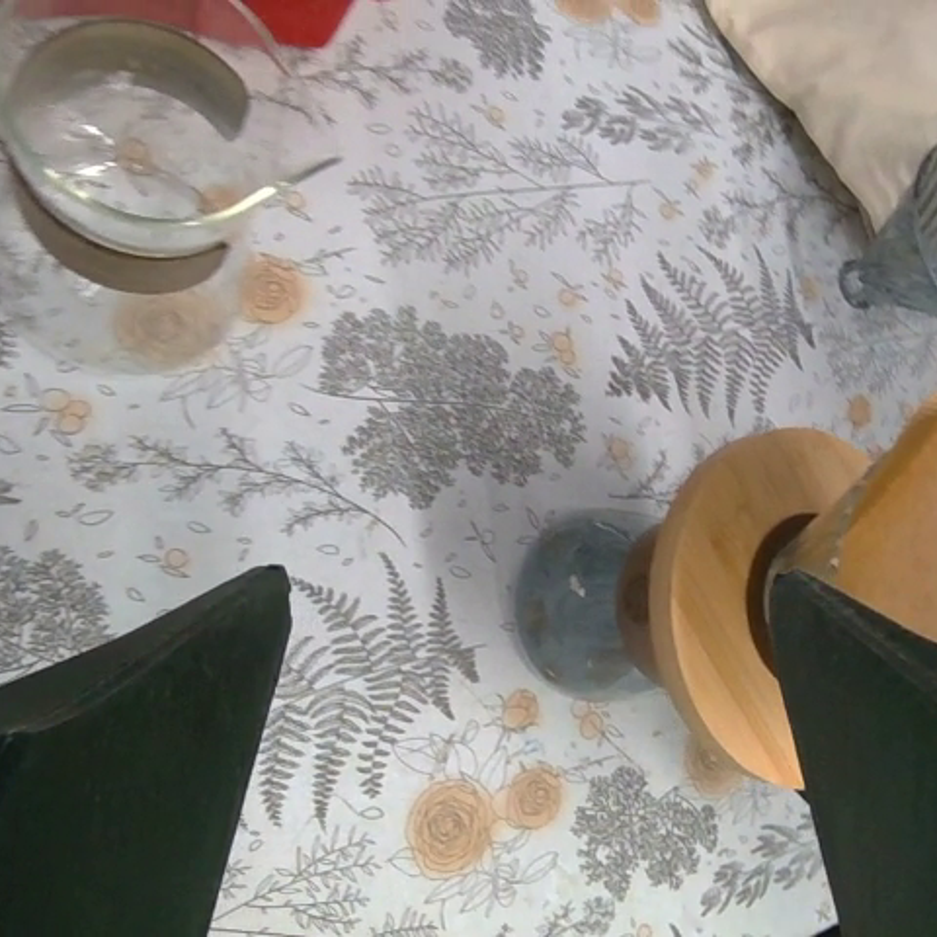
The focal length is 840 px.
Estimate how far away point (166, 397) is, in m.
0.325
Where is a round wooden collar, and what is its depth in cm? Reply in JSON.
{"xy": [777, 477], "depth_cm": 28.0}
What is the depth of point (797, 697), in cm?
13.3
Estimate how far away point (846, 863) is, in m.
0.114
